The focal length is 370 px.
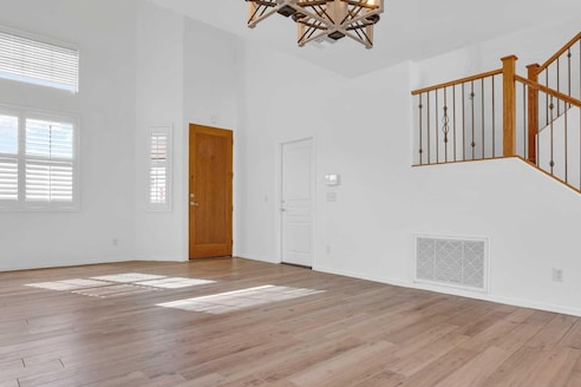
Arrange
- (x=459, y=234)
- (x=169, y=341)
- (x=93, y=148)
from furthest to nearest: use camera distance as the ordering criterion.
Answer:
(x=93, y=148), (x=459, y=234), (x=169, y=341)

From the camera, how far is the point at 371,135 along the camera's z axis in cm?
518

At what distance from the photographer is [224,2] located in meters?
3.65

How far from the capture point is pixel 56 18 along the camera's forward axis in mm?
6133

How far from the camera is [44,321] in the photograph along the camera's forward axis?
310 cm

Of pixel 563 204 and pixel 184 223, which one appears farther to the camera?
pixel 184 223

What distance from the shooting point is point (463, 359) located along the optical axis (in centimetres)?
236

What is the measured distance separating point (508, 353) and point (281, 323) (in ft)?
5.42

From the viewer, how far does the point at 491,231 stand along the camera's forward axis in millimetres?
3966

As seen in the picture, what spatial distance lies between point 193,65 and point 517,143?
18.3ft

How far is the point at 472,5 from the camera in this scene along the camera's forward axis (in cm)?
358

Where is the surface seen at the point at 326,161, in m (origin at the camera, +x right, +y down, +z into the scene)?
(0.55, -0.49, 5.76)

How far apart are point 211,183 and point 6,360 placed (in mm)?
5084

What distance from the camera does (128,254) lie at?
6750 mm

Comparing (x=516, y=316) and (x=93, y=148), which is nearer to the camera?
(x=516, y=316)

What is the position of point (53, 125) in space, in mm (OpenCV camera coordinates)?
(-3829, -1089, 6026)

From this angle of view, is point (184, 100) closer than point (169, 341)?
No

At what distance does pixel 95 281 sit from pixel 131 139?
9.78 ft

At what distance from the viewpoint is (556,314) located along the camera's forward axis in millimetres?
3410

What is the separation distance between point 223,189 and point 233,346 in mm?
5043

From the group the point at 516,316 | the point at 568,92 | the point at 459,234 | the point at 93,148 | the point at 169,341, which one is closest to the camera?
the point at 169,341

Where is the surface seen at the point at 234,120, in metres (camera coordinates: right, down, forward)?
(-1.14, -1.46, 7.60)

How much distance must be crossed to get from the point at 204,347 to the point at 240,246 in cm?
486
